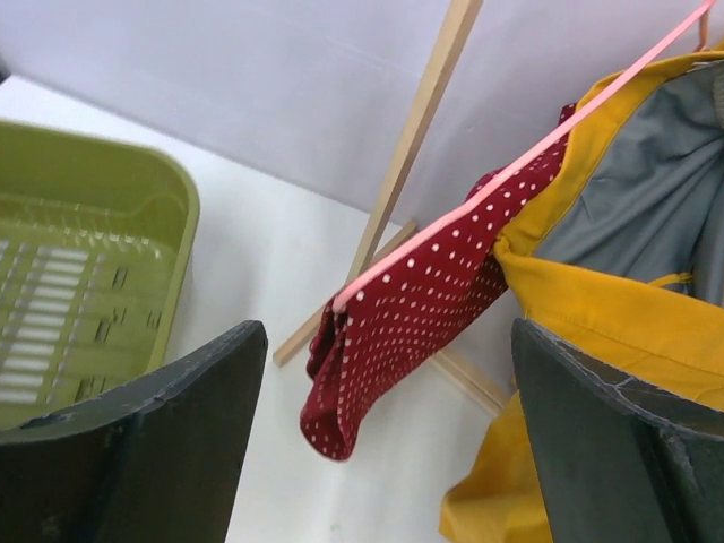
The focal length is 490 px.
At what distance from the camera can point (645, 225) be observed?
0.323 meters

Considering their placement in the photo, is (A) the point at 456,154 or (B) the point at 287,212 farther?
(B) the point at 287,212

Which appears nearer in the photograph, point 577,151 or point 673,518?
point 673,518

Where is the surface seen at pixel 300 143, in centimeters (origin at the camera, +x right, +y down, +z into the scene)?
(-7.8, -16.5, 63.6)

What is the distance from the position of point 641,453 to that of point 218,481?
0.284 feet

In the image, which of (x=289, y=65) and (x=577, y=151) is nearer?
(x=577, y=151)

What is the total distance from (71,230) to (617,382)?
2.003 ft

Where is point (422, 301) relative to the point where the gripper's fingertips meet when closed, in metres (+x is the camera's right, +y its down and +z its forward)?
(0.027, 0.000, 0.126)

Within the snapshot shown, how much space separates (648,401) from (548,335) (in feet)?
0.135

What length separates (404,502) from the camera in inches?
20.34

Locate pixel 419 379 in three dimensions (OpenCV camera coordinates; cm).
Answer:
(7.0, 13.1, 58.9)

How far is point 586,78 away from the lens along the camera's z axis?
0.449 metres

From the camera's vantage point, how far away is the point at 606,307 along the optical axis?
27.1 centimetres

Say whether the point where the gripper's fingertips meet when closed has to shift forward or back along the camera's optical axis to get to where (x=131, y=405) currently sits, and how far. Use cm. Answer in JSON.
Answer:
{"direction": "back", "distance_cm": 6.4}

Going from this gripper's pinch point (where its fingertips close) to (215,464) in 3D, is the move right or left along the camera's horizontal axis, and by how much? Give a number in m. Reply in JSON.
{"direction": "left", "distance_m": 0.040}

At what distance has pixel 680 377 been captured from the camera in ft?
0.787

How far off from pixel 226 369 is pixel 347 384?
177mm

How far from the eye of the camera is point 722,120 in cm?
28.9

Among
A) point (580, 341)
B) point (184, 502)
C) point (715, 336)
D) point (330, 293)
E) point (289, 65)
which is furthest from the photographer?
point (330, 293)

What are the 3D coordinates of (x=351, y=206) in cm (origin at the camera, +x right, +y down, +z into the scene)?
(-1.4, -9.3, 70.0)

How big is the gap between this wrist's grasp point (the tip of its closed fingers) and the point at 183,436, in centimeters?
7.1

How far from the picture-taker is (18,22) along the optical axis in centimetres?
62.0

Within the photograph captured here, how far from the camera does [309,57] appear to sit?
0.531 meters

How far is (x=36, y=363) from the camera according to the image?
19.62 inches

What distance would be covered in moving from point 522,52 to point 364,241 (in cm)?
23.9

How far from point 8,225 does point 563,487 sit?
634 millimetres

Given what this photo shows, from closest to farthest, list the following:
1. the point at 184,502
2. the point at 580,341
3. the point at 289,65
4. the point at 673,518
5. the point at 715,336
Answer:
1. the point at 673,518
2. the point at 184,502
3. the point at 715,336
4. the point at 580,341
5. the point at 289,65
